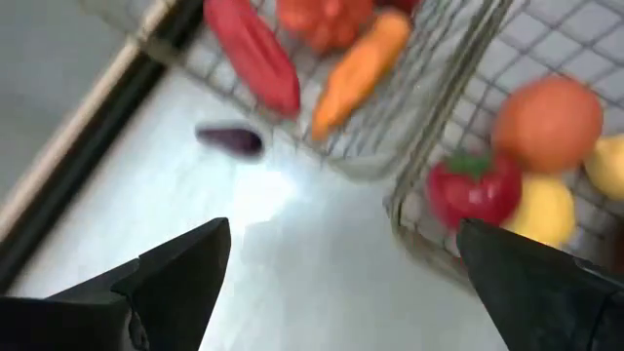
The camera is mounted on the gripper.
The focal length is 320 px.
Relative to the camera, pixel column 463, row 334 sits at a depth of 0.269 meters.
The direct distance between pixel column 463, row 334 and pixel column 605, row 236 works out to 0.157 meters.
The direct distance between pixel column 40, row 261 and pixel column 388, row 248 works out to 0.290 meters.
Pixel column 310, row 216 has a depth from the camera of 0.273 meters.
Taking depth into account, pixel column 154, row 331 and pixel column 310, row 216 are 0.209 meters apart.
Pixel column 154, row 331 has a depth from the camera of 0.066 meters.
Pixel column 605, row 236 is at a depth of 0.279 meters.
